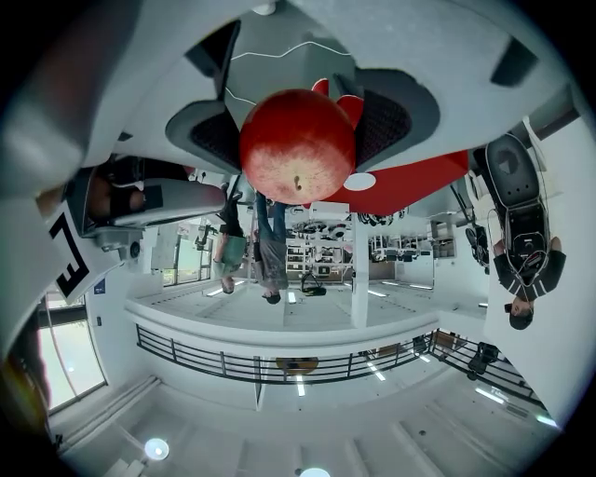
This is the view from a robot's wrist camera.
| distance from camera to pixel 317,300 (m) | 5.13 |
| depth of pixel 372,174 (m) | 0.56 |
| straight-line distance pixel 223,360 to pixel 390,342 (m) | 3.44 |
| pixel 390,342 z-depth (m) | 2.19 |
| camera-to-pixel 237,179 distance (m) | 1.68 |
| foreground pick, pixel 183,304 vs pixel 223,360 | pixel 223,360 |
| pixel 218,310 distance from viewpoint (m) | 3.41 |
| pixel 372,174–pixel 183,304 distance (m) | 5.32 |
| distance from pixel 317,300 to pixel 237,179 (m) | 4.90 |
